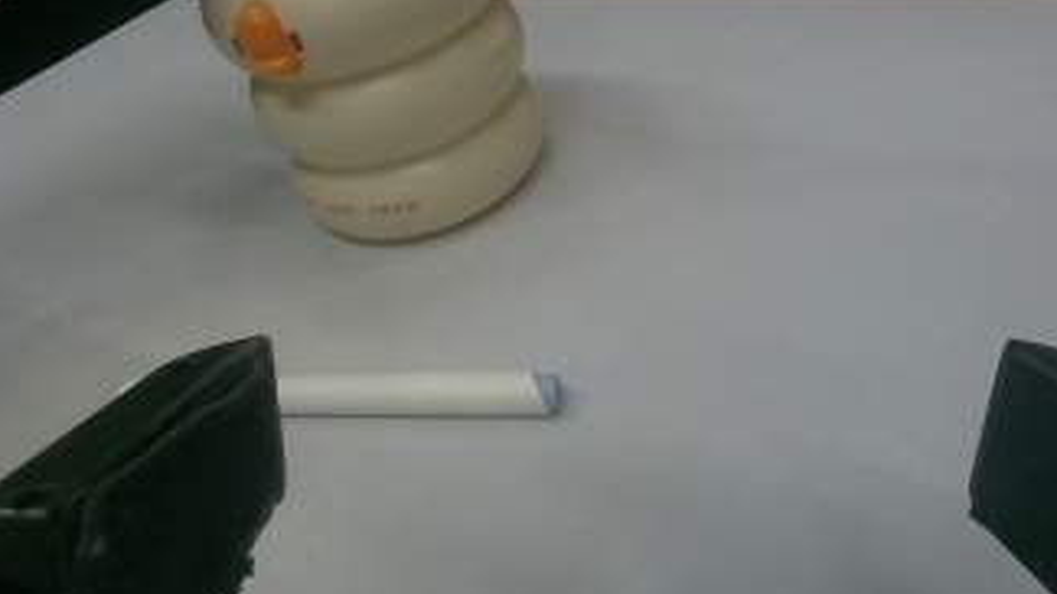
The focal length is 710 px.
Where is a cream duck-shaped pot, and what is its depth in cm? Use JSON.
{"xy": [370, 34], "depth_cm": 20.9}
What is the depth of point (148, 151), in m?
0.387
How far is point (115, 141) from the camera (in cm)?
40.6
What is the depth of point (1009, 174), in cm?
22.5
